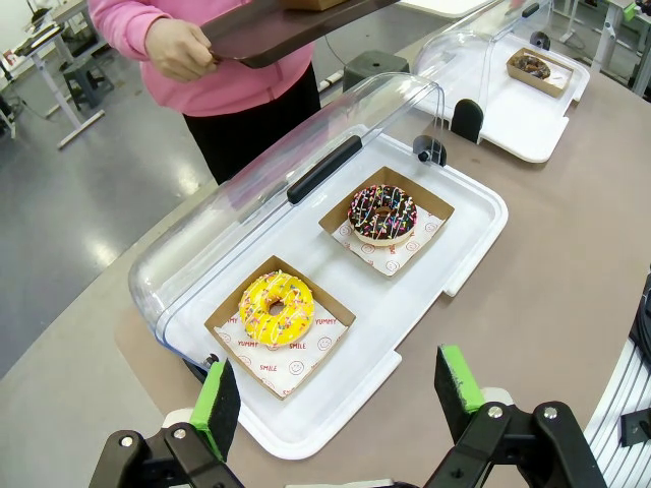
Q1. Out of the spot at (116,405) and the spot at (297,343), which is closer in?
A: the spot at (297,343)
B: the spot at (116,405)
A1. A

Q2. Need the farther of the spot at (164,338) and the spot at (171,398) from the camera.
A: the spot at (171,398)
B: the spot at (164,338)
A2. A

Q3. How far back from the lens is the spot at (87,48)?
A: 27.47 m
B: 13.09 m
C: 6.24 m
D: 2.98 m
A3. D

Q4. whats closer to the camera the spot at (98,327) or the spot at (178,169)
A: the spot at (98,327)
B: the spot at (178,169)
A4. A

